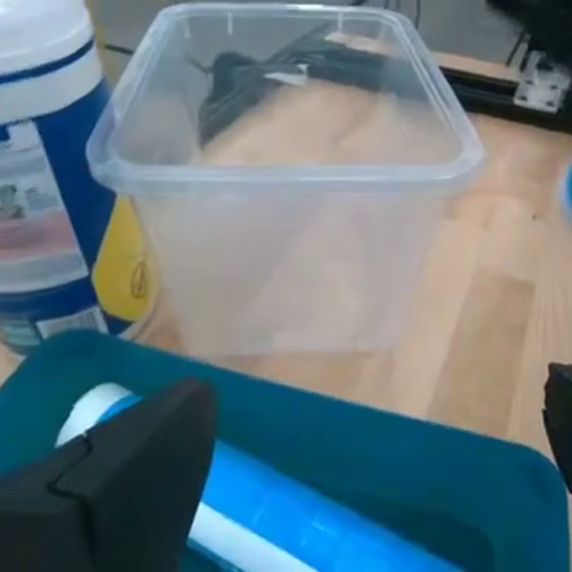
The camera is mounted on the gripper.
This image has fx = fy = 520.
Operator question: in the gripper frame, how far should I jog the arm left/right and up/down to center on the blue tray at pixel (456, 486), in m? Go 0.053 meters right and 0.123 meters down.
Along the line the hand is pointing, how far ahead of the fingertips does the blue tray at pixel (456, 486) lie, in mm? That'd be 110 millimeters.
